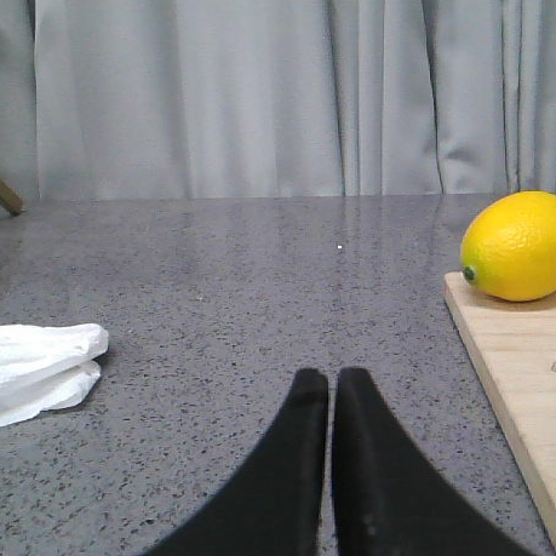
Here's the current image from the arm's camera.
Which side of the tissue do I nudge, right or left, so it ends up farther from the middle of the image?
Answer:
right
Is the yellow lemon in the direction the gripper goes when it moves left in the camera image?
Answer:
no
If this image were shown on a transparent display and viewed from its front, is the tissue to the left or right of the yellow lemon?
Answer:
left
